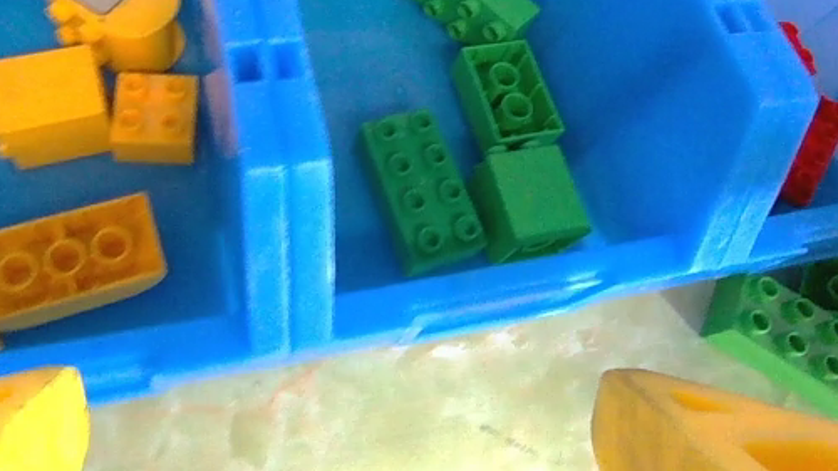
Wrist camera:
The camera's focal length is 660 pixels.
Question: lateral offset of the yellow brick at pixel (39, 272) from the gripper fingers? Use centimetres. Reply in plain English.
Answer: 10.4 cm to the left to line up with the yellow brick at pixel (39, 272).

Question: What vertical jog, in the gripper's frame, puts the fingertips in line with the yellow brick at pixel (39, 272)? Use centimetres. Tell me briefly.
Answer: You'd move 7.3 cm down.

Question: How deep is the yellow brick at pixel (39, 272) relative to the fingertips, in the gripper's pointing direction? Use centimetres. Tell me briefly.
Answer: Approx. 10.7 cm.

